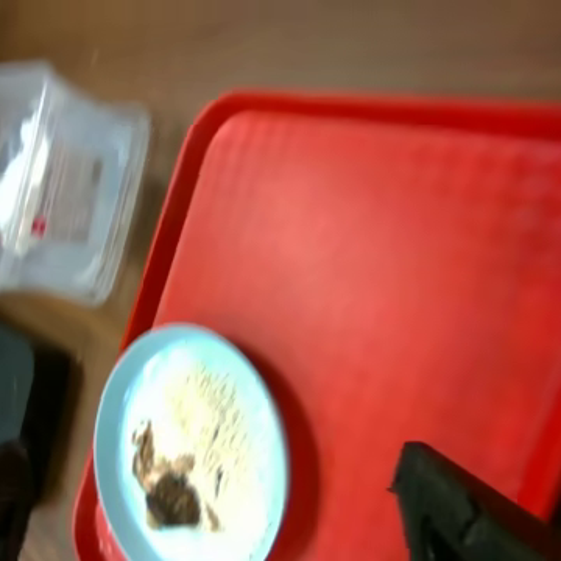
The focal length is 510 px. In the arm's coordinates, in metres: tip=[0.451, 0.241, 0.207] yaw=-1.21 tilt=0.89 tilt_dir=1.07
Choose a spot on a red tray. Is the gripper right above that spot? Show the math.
Red tray: at (407, 240)
Going straight down, the gripper lands at: (473, 413)
Error right in the image ≈ -0.027 m
Error up in the image ≈ 0.096 m
Image right, in the arm's axes = (cos(yaw), sin(yaw)) = (cos(-1.21), sin(-1.21)) = (0.353, -0.936)
Image up, in the arm's axes = (-sin(yaw), cos(yaw)) = (0.936, 0.353)
Move = error right * image right + error up * image up = -0.027 * (0.353, -0.936) + 0.096 * (0.936, 0.353) = (0.080, 0.059) m
New position = tip + move = (0.451, 0.241) + (0.080, 0.059) = (0.531, 0.300) m
Distance to move = sqrt(0.080^2 + 0.059^2) = 0.099 m
Lined up (within 0.02 m)? 0.099 >= 0.02, so no
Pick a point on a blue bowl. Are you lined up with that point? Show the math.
Blue bowl: at (112, 457)
Going straight down, the gripper lands at: (473, 413)
Error right in the image ≈ -0.277 m
Error up in the image ≈ -0.047 m
Image right, in the arm's axes = (cos(yaw), sin(yaw)) = (cos(-1.21), sin(-1.21)) = (0.353, -0.936)
Image up, in the arm's axes = (-sin(yaw), cos(yaw)) = (0.936, 0.353)
Move = error right * image right + error up * image up = -0.277 * (0.353, -0.936) + (-0.047) * (0.936, 0.353) = (-0.142, 0.243) m
New position = tip + move = (0.451, 0.241) + (-0.142, 0.243) = (0.309, 0.484) m
Distance to move = sqrt((-0.142)^2 + 0.243^2) = 0.281 m
Lined up (within 0.02 m)? 0.281 >= 0.02, so no
